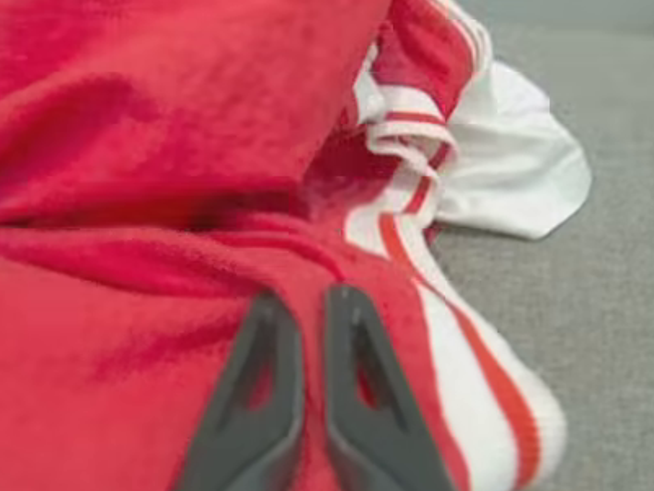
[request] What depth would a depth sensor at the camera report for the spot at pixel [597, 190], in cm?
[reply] The depth is 29.2 centimetres.
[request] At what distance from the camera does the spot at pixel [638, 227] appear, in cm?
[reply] Its depth is about 28.0 centimetres.
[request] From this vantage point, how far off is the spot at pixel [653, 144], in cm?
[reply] 31.2 centimetres, roughly.
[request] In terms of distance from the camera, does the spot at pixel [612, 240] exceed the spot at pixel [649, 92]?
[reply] no
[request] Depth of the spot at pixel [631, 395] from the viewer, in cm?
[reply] Estimated at 23.4 centimetres.
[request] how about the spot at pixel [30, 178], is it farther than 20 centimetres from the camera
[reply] no
